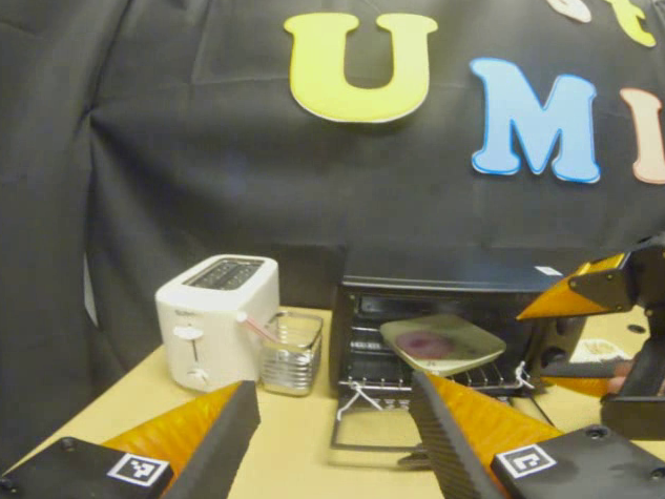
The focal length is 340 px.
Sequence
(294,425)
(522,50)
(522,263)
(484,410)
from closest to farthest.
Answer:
(484,410) → (294,425) → (522,263) → (522,50)

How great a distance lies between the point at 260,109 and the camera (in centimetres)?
66.0

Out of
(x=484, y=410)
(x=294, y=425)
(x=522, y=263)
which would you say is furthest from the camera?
(x=522, y=263)

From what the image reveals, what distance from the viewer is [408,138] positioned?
0.665 m

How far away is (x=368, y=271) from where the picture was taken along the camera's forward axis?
0.449m

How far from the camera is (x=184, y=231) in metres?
0.741

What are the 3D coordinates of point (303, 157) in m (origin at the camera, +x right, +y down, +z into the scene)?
(-0.062, -0.222, 0.685)

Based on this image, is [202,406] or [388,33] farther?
[388,33]

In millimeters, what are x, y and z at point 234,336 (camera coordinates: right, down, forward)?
(-126, 130, 412)

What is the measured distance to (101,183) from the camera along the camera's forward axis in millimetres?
655

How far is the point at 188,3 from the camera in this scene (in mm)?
592

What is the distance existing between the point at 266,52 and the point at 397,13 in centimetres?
33.3

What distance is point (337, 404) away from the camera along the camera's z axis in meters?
0.439

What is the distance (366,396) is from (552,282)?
312 mm

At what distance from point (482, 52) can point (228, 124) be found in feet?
2.070

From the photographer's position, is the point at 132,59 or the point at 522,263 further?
the point at 132,59

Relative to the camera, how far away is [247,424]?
0.408 ft

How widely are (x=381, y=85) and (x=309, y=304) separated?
0.586m

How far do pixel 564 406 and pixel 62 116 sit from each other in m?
1.145

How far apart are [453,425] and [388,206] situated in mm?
634

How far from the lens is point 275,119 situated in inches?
26.18

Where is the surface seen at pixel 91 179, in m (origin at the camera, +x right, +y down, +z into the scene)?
(-0.587, -0.188, 0.650)
